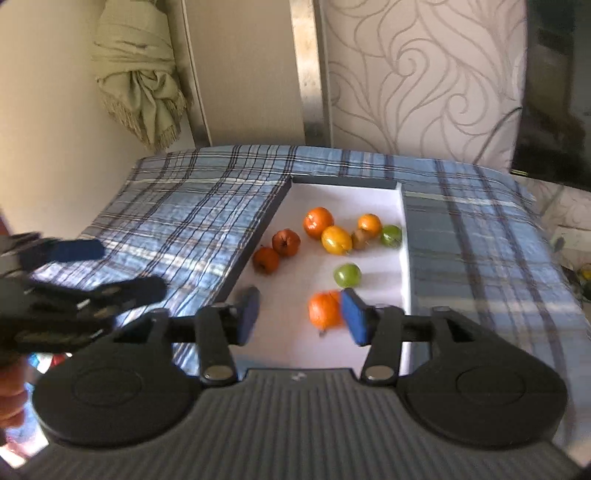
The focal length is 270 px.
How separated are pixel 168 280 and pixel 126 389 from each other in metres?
0.312

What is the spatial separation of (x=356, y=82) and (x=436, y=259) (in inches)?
18.28

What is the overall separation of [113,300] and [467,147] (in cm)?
72.7

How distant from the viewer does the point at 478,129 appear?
0.533m

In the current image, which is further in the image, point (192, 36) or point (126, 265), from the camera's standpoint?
point (192, 36)

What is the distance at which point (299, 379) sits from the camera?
0.178 ft

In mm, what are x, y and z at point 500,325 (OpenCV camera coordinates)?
(204, 100, 211)

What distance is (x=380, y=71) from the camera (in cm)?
53.8

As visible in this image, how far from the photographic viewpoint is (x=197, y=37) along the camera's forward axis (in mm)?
543

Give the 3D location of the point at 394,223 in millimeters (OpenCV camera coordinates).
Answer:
(129, -5, 358)

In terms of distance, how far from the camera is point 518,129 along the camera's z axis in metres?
0.428

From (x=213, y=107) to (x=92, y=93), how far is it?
1.163 ft

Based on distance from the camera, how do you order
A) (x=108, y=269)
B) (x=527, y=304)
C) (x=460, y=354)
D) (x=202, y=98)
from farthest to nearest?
(x=202, y=98)
(x=108, y=269)
(x=527, y=304)
(x=460, y=354)

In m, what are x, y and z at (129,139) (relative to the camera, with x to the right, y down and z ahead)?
(-0.485, -0.250, 0.643)

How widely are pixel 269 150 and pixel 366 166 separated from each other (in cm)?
20.2

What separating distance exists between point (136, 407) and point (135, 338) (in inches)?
1.31

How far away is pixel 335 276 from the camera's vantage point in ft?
0.915

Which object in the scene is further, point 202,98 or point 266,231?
point 202,98

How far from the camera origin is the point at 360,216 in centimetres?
38.0

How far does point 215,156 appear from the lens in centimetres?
57.9

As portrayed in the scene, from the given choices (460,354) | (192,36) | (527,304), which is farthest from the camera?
(192,36)

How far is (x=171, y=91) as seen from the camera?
59.1 centimetres

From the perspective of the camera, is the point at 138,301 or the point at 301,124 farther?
the point at 301,124
